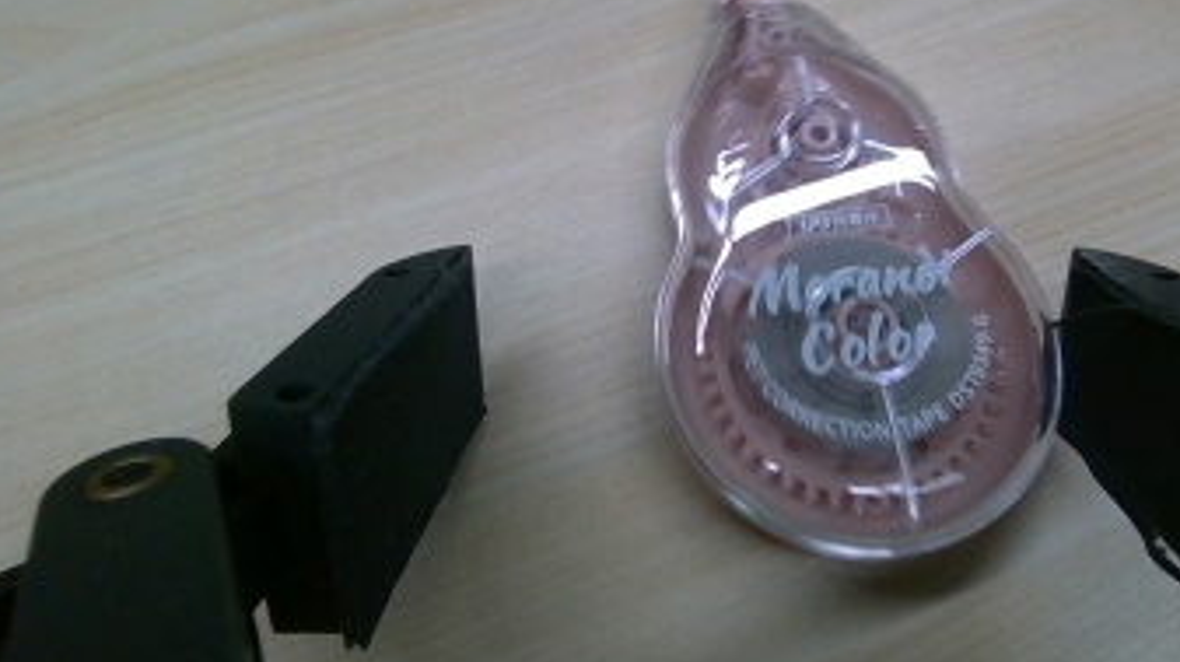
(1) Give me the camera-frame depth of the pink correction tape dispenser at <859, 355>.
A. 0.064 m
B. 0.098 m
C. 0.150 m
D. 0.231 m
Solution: B. 0.098 m
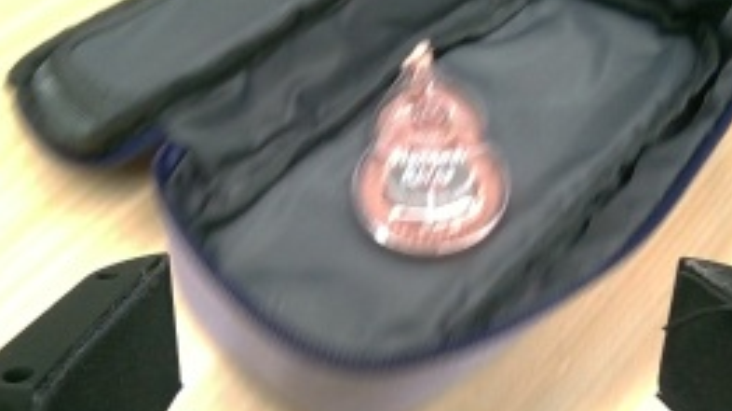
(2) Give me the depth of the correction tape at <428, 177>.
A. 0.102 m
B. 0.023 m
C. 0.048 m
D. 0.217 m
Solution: D. 0.217 m
